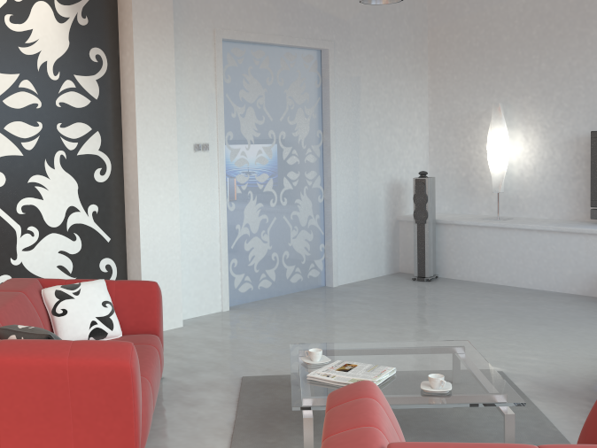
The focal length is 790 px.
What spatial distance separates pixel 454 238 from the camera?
8567 mm

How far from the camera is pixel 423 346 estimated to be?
476 centimetres

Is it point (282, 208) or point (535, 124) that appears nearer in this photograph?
point (282, 208)

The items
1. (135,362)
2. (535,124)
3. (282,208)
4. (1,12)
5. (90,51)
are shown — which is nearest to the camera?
(135,362)

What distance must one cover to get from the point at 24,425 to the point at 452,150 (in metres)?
6.77

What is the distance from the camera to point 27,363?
3263 mm

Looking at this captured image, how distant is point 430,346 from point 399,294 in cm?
308

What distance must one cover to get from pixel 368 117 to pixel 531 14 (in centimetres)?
203

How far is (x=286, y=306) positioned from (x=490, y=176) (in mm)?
3025

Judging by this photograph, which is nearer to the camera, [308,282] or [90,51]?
[90,51]

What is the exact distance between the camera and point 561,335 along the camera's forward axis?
6.15m

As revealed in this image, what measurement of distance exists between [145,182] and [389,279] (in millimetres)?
3411

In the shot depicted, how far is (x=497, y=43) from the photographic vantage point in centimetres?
865

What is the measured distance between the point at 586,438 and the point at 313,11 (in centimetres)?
589

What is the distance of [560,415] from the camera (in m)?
4.40

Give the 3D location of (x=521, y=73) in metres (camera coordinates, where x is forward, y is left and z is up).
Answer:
(8.49, -2.40, 1.62)

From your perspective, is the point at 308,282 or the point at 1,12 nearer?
the point at 1,12

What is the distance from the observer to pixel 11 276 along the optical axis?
570cm

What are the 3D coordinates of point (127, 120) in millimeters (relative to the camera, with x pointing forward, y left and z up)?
(6229, 1366, 826)

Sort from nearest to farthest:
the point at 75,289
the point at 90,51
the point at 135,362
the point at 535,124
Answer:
the point at 135,362 < the point at 75,289 < the point at 90,51 < the point at 535,124

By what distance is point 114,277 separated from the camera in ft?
20.8

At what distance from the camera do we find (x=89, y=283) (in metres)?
4.73

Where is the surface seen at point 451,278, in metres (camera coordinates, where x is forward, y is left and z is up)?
(8.65, -1.66, -0.59)
